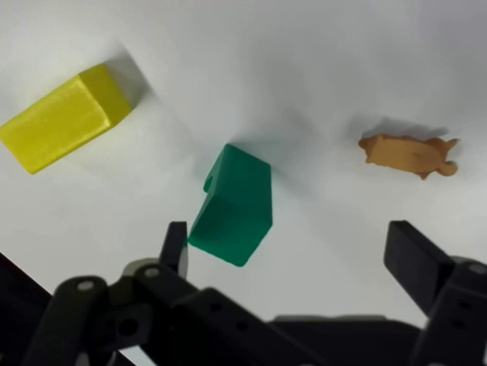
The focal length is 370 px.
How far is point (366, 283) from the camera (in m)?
0.250
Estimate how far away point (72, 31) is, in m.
0.192
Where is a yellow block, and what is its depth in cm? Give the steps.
Position in the image: (83, 108)
Edge pixels: (13, 155), (117, 85)
Size in the image = √((117 − 13)² + (155 − 85)²) = 125 px
Real size ≈ 6.5 cm
Distance from the camera = focal length × real size ÷ size in the image = 370 × 6.5 ÷ 125 = 19.2 cm
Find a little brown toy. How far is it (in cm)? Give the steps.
Position in the image: (401, 153)
Edge pixels: (366, 154), (445, 159)
Size in the image = √((445 − 366)² + (159 − 154)²) = 79 px
Real size ≈ 3.9 cm
Distance from the camera = focal length × real size ÷ size in the image = 370 × 3.9 ÷ 79 = 18.3 cm
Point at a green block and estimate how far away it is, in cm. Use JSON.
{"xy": [232, 225], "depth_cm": 16.5}
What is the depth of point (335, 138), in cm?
20.3
